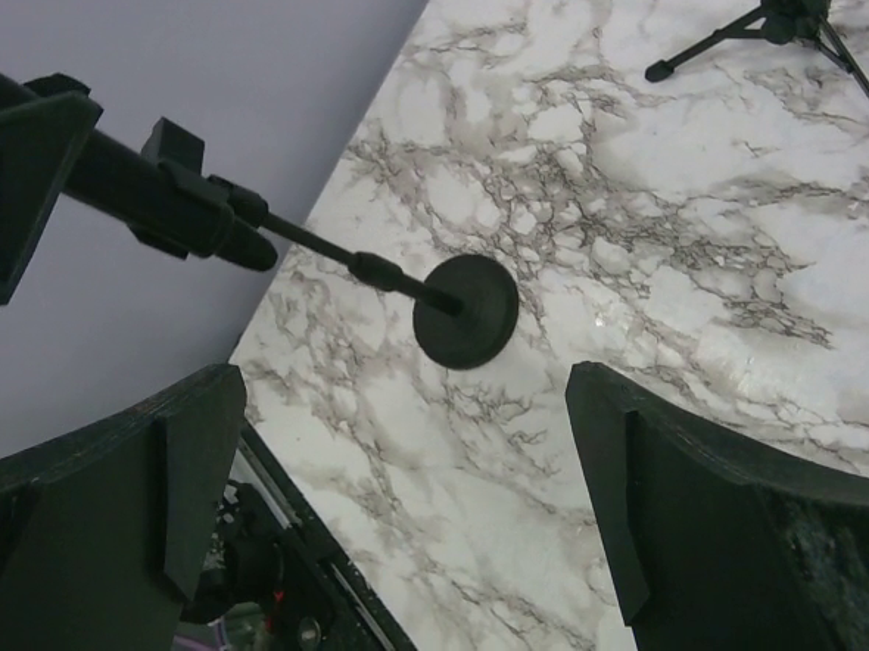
Tool tip moves 0.7 m along its heading. Still short of the tripod @ (793,11) afterwards? True or false?
Answer: false
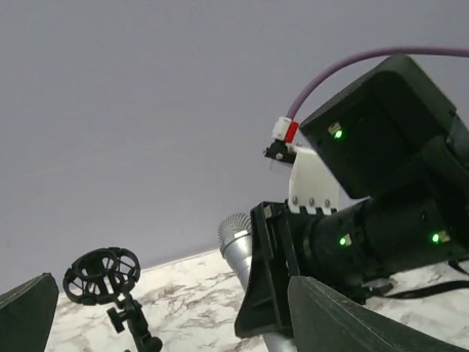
Tool tip moves 0.079 m along its heading. Still short of the tripod stand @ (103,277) afterwards? True or false?
Answer: true
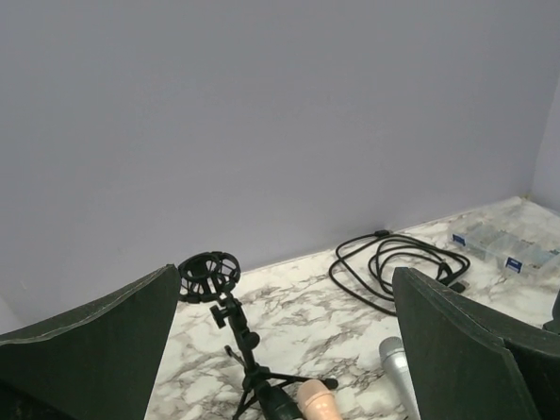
Tool tip moves 0.39 m along its heading. Still short of the tripod stand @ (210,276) afterwards? True or false?
Answer: false
